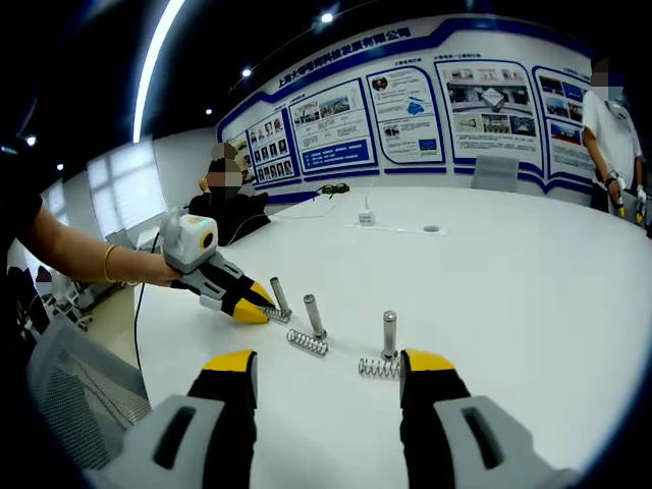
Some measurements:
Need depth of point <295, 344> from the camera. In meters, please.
0.23
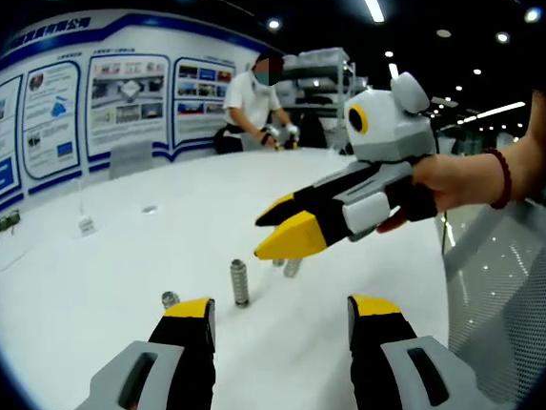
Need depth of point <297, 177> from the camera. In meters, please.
0.72
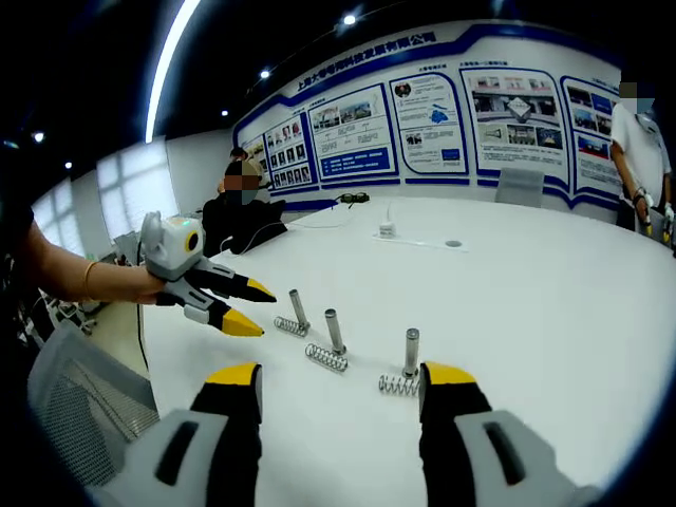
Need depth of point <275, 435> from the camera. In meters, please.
0.15
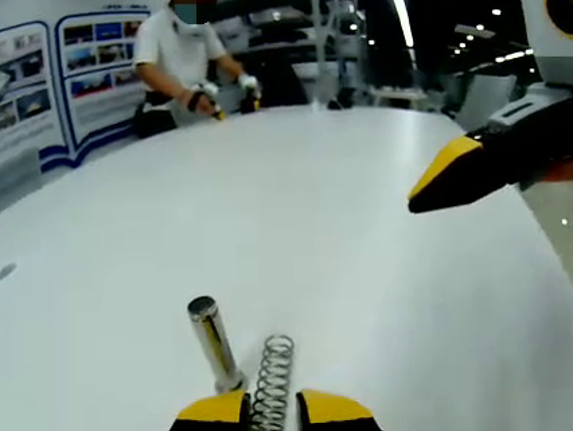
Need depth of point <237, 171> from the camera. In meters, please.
0.45
